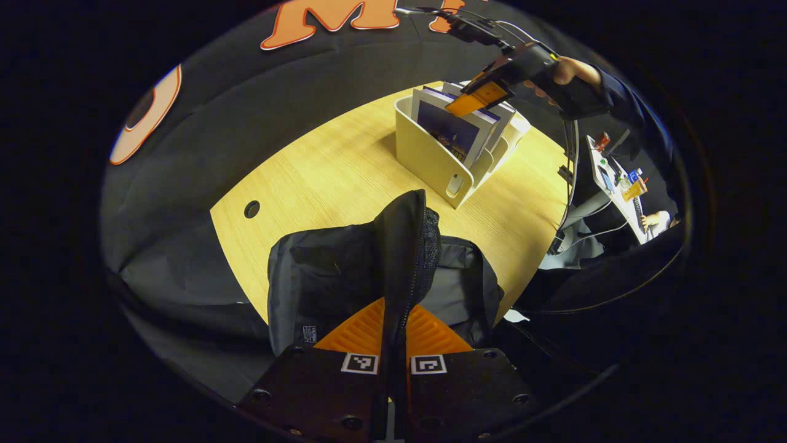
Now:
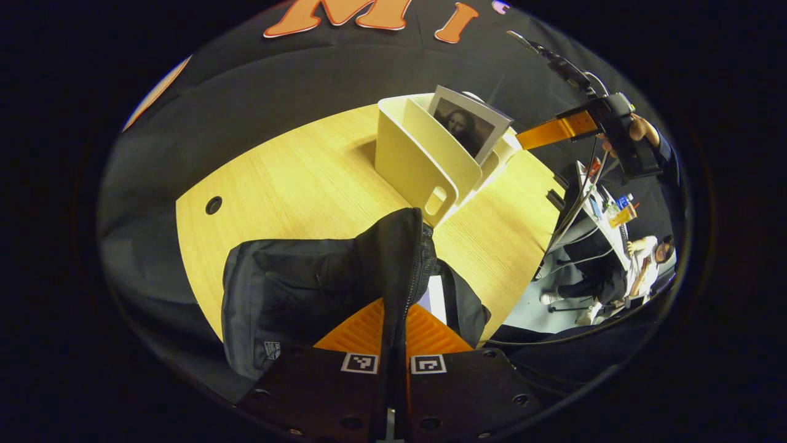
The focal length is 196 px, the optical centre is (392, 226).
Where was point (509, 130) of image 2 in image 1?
[516, 115]
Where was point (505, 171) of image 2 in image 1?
[516, 153]
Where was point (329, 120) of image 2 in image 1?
[345, 117]
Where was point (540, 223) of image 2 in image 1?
[553, 198]
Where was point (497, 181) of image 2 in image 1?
[509, 162]
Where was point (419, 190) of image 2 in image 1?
[439, 176]
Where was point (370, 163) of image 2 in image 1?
[392, 156]
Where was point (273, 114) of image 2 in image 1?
[292, 119]
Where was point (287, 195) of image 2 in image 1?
[321, 191]
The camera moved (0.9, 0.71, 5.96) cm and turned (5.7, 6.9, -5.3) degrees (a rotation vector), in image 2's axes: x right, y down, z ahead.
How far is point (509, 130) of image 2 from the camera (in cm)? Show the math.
Same point in image 1: (516, 115)
Lens distortion: too large to triangulate
Depth by eye ≈ 40.5 cm
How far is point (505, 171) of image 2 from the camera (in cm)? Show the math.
Same point in image 1: (516, 153)
Lens distortion: too large to triangulate
Depth by eye ≈ 55.4 cm
